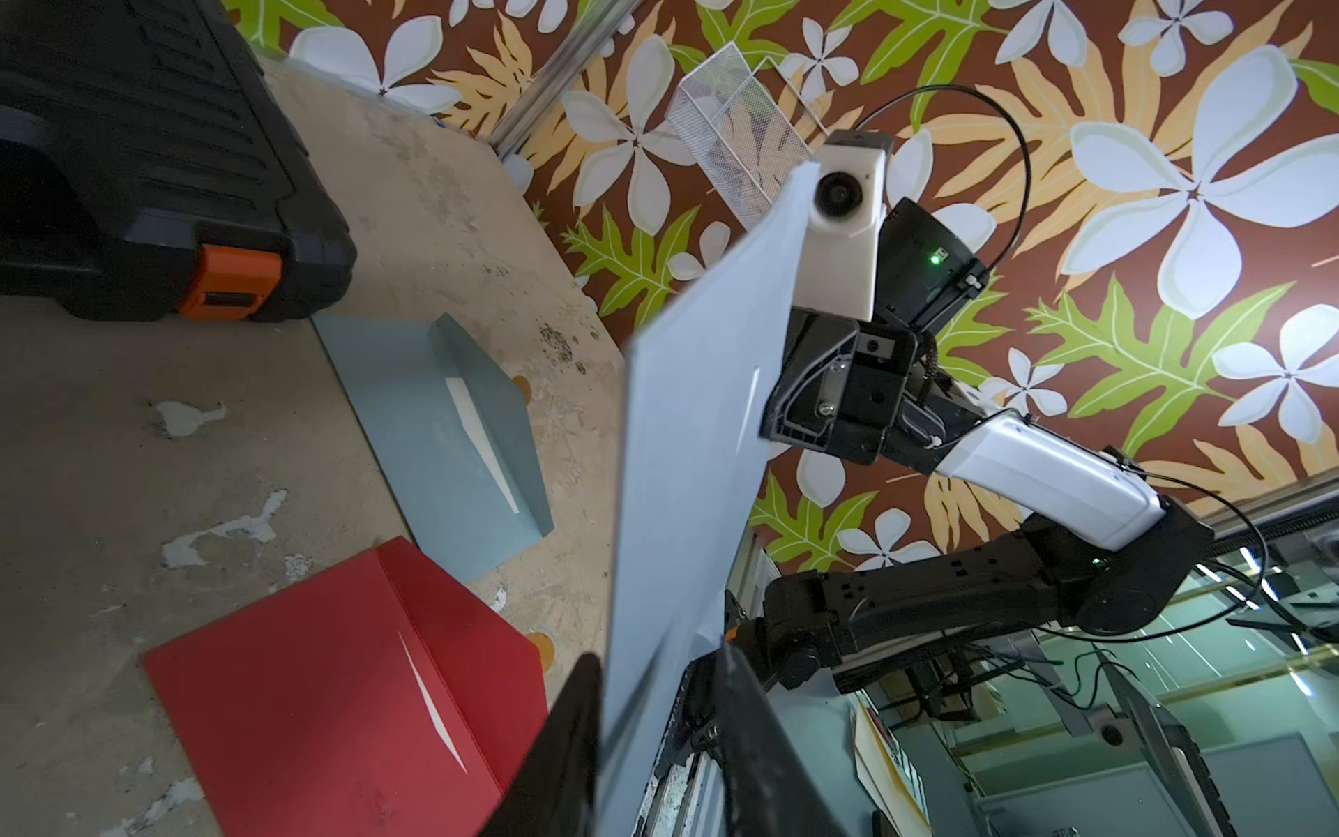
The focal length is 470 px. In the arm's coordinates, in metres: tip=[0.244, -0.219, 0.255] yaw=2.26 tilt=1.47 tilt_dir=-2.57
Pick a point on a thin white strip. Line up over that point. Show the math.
Thin white strip: pixel (457, 388)
Going straight down, the gripper lands: below the image
Error right in the image ≈ -0.018 m
Error up in the image ≈ 0.316 m
Image right, in the arm's axes = (cos(yaw), sin(yaw)) = (cos(2.26), sin(2.26)) = (-0.636, 0.772)
Image up, in the arm's axes = (-sin(yaw), cos(yaw)) = (-0.772, -0.636)
Move = error right * image right + error up * image up = -0.018 * (-0.636, 0.772) + 0.316 * (-0.772, -0.636) = (-0.233, -0.215) m
New position = tip + move = (0.244, -0.219) + (-0.233, -0.215) = (0.011, -0.434) m
Distance to move = sqrt((-0.233)^2 + (-0.215)^2) = 0.317 m
Lined up before moving (within 0.02 m)? 0.317 >= 0.02, so no
